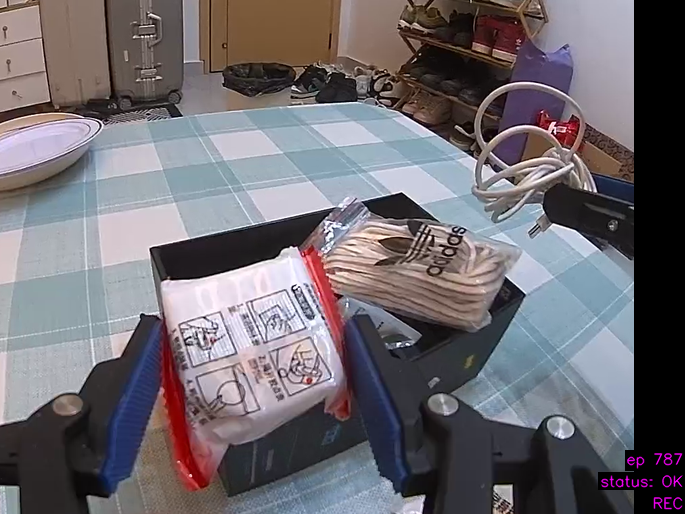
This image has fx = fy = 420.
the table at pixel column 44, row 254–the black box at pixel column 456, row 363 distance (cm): 32.0
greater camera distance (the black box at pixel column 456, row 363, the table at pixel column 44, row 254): table
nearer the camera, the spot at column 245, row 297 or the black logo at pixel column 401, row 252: spot at column 245, row 297
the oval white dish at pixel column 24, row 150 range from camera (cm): 40.9
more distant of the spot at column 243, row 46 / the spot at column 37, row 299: spot at column 243, row 46
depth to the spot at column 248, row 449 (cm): 15.1
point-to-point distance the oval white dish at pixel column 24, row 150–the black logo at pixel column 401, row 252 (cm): 46.5
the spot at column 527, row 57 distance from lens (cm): 120.7
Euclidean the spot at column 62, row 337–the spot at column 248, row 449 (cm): 16.8
